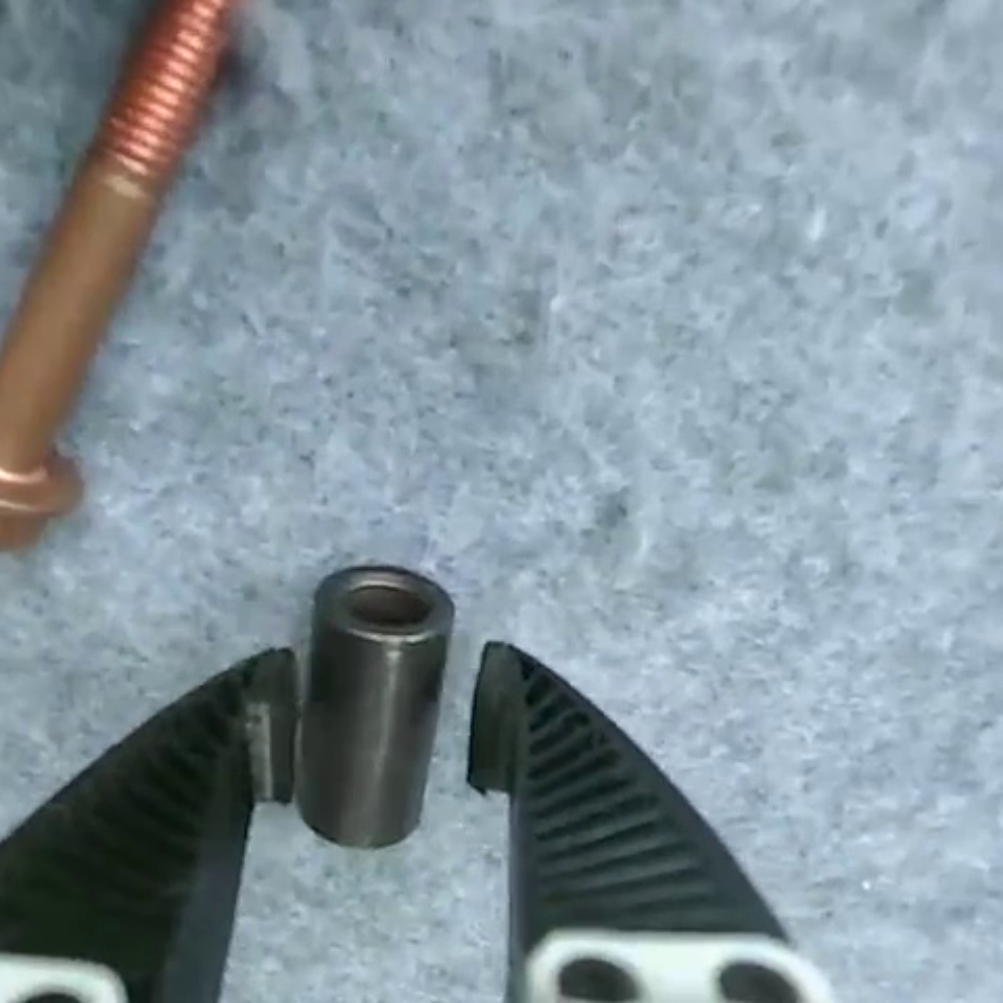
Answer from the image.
Operator: Would you mind estimating how wide the dark sleeve at (377,753) is?
Robot: 1.8 centimetres
Operator: Where along the depth axis is the dark sleeve at (377,753), counting from the camera?
Robot: 11.2 centimetres
Operator: How long is the dark sleeve at (377,753), as best you can tell?
Robot: 3.4 centimetres
